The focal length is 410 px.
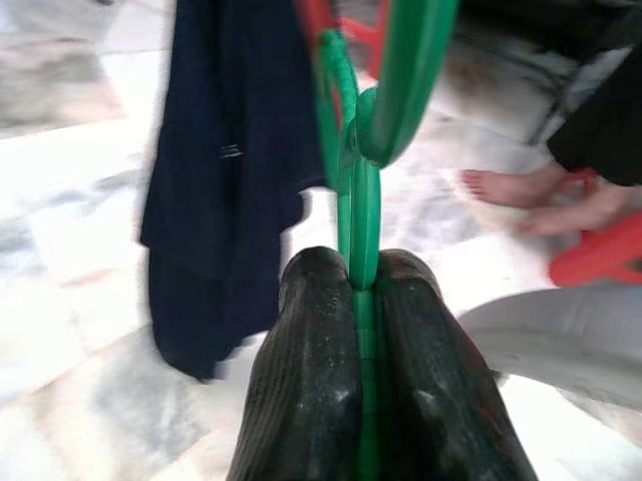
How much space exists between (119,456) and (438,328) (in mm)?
802

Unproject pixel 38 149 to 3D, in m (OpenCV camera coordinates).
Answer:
(-0.638, -0.205, 0.891)

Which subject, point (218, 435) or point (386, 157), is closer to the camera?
point (386, 157)

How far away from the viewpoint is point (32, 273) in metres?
0.787

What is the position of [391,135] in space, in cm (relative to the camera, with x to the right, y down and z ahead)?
(1.0, -1.6, 6.2)

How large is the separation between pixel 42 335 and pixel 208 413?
0.339 m

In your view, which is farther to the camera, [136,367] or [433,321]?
[136,367]

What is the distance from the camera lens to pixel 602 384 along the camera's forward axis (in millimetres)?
282

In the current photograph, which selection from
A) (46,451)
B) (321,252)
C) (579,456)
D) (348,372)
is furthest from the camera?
(579,456)

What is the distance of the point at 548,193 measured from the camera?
991mm

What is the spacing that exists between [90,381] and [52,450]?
11.4 cm

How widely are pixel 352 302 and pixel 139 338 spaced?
80.1 cm

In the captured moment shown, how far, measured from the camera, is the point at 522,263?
980mm

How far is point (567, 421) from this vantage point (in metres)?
0.856

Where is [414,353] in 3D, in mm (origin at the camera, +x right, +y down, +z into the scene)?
(14, 17, 61)

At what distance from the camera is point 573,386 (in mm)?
313

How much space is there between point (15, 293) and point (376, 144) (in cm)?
92.9

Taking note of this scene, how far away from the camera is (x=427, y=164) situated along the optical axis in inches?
42.56

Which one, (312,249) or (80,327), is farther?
(80,327)

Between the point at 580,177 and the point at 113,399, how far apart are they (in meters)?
1.087

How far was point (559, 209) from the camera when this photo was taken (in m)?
0.919

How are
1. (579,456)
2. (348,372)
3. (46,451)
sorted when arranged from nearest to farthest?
(348,372) → (46,451) → (579,456)

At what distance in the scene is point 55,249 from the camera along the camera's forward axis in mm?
814
